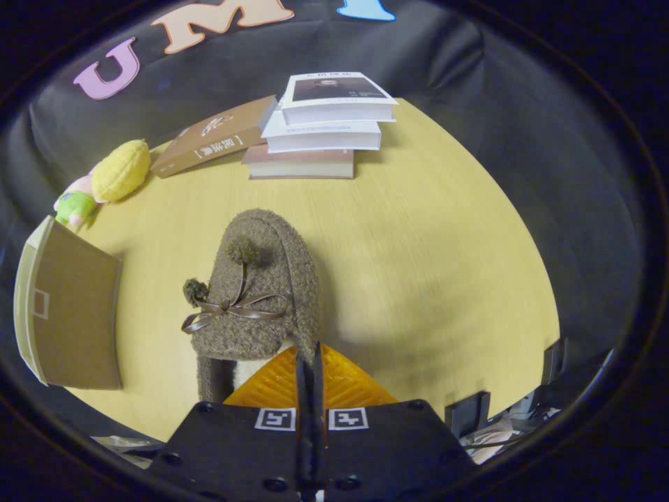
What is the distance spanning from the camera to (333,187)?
311 mm

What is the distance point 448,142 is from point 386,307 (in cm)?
37.1

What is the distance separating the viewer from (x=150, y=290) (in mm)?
257

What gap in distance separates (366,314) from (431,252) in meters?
0.114

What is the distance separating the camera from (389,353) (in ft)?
0.695

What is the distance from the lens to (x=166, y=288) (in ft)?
0.844

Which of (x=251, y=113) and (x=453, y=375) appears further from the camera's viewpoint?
(x=251, y=113)

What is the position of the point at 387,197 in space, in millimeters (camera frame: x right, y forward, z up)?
(73, 296, 83)

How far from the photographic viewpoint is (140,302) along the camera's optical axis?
9.78 inches

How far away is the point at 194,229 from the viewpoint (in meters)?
0.298

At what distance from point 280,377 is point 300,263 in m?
0.084

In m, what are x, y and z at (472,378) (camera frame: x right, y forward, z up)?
(0.165, 0.187, -0.163)

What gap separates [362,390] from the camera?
0.287ft

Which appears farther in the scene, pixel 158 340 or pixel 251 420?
pixel 158 340

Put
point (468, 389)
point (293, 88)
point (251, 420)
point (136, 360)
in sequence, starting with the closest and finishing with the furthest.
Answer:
point (251, 420), point (468, 389), point (136, 360), point (293, 88)

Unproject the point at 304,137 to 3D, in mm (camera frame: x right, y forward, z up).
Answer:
(-37, 281, 183)

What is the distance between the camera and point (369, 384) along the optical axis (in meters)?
0.092

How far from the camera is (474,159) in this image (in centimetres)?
33.4

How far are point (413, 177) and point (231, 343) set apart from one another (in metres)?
0.326

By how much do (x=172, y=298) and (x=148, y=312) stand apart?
0.058 metres

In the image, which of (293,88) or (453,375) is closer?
(453,375)

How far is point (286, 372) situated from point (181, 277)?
0.248 m

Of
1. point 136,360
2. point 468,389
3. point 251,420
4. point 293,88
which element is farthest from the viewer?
point 293,88
